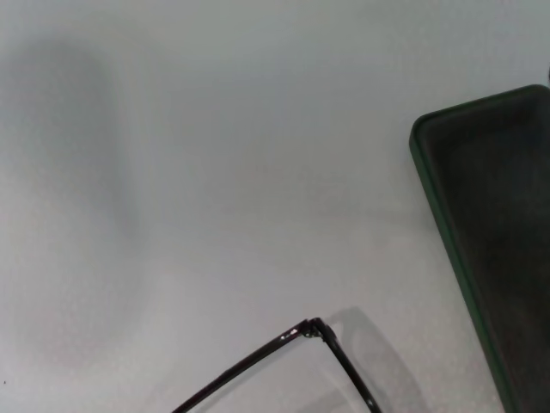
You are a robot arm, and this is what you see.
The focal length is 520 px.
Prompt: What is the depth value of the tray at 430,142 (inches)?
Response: Roughly 8.1 inches from the viewpoint.

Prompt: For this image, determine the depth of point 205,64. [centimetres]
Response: The depth is 23.4 centimetres.

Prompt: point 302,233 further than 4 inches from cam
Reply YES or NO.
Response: YES.

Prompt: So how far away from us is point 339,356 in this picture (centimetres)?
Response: It's about 19.5 centimetres away.

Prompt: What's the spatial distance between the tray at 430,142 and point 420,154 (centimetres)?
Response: approx 0.6 centimetres

